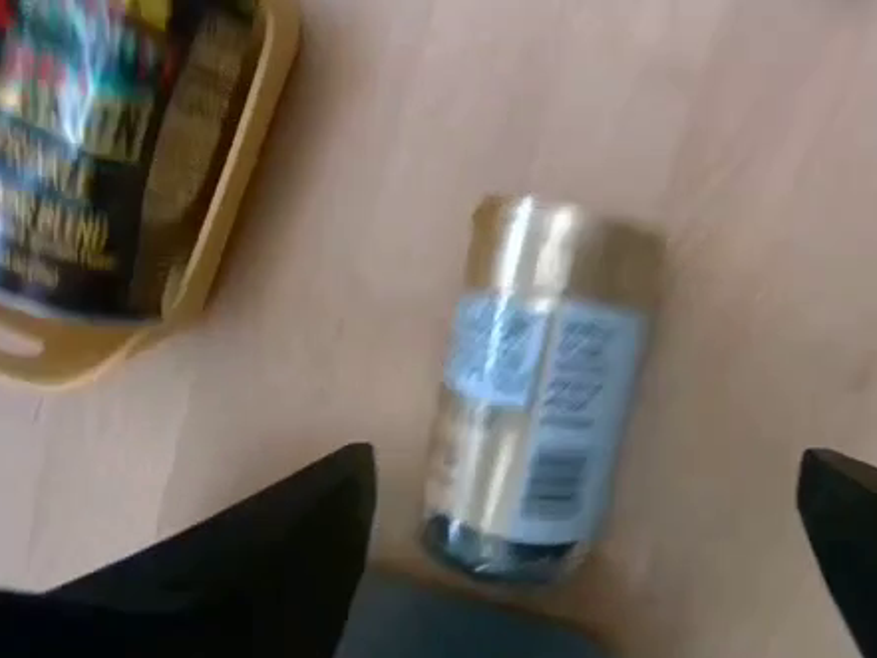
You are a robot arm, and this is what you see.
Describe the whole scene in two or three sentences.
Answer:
A blurry view from above shows a clear cylindrical jar with a gold-coloured lid and a pale label with a barcode, lying on a light wooden surface between two dark gripper fingers. At the upper left, a yellow-orange basket or tray holds a dark package with colourful printing.
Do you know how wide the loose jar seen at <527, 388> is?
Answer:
roughly 5.7cm
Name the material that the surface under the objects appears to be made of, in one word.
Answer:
Wood
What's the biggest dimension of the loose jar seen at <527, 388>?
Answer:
roughly 11.3cm
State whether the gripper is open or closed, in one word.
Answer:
Open
